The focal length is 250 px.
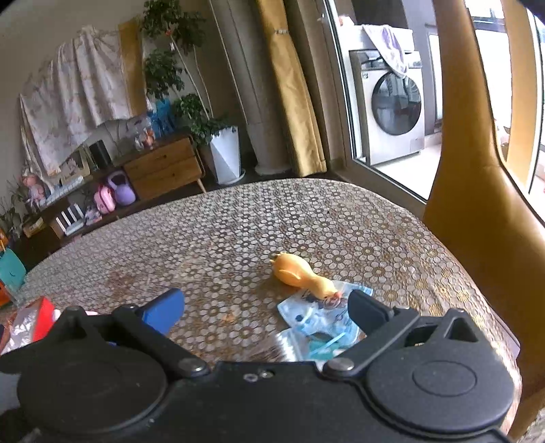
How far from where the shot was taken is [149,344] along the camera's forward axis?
64 millimetres

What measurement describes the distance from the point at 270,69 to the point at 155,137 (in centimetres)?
95.3

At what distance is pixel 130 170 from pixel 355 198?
1.549m

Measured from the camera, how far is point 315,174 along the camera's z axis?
5.326ft

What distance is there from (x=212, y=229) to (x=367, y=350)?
48.3cm

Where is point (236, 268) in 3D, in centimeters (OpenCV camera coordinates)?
(-5.2, 5.8, 41.2)

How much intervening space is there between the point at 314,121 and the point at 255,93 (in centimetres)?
40.6

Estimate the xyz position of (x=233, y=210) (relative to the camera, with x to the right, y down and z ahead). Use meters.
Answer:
(-0.076, -0.048, 0.561)

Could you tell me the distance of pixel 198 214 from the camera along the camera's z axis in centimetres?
59.1

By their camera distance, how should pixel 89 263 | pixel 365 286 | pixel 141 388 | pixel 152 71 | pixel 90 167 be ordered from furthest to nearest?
pixel 90 167
pixel 152 71
pixel 89 263
pixel 365 286
pixel 141 388

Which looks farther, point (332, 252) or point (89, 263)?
point (89, 263)

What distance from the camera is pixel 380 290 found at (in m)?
0.307

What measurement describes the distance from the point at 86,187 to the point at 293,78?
1.713 meters

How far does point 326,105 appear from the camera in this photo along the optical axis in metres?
1.339

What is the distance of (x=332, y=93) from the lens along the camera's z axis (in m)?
1.296

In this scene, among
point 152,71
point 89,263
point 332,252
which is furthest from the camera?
point 152,71

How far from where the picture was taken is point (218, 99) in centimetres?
158.0

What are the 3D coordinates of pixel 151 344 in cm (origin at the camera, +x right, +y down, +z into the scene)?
(-3.4, 3.3, 6.4)

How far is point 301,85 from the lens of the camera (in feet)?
4.237

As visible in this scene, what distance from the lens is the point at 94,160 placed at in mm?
1600

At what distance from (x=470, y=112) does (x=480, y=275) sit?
379 millimetres

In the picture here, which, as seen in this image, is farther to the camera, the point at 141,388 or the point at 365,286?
the point at 365,286

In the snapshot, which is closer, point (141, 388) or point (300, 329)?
point (141, 388)
